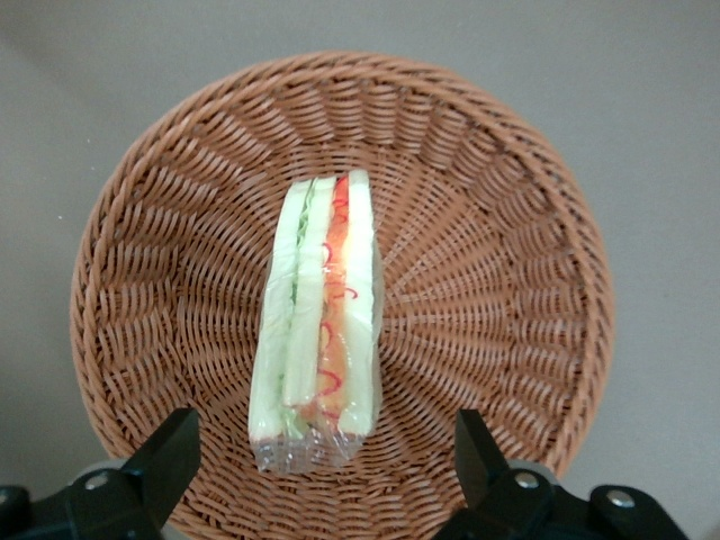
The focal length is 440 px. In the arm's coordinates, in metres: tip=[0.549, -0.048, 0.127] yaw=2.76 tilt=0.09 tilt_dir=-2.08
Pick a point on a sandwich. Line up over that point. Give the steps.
Sandwich: at (318, 315)
Going straight down, the gripper lands at: (330, 415)
Gap right in the picture ≈ -0.005 m
Gap up in the picture ≈ 0.035 m
Picture right, in the arm's axes = (cos(yaw), sin(yaw)) = (cos(2.76), sin(2.76)) = (-0.928, 0.372)
Picture up, in the arm's axes = (-sin(yaw), cos(yaw)) = (-0.372, -0.928)
Move = gap right × picture right + gap up × picture up = -0.005 × (-0.928, 0.372) + 0.035 × (-0.372, -0.928) = (-0.008, -0.034) m
Target = tip + move = (0.549, -0.048) + (-0.008, -0.034) = (0.541, -0.082) m
Length of the move = √((-0.008)² + (-0.034)²) = 0.035 m
Lined up before moving (within 0.02 m)? 0.035 ≥ 0.02, so no
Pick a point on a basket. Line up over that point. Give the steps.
Basket: at (495, 281)
Going straight down, the gripper lands at: (330, 415)
Gap right in the picture ≈ 0.097 m
Gap up in the picture ≈ 0.039 m
Picture right, in the arm's axes = (cos(yaw), sin(yaw)) = (cos(2.76), sin(2.76)) = (-0.928, 0.372)
Picture up, in the arm's axes = (-sin(yaw), cos(yaw)) = (-0.372, -0.928)
Move = gap right × picture right + gap up × picture up = 0.097 × (-0.928, 0.372) + 0.039 × (-0.372, -0.928) = (-0.105, 0.000) m
Target = tip + move = (0.549, -0.048) + (-0.105, 0.000) = (0.444, -0.048) m
Length of the move = √((-0.105)² + 0.000²) = 0.105 m
Lined up before moving (within 0.02 m)? 0.105 ≥ 0.02, so no
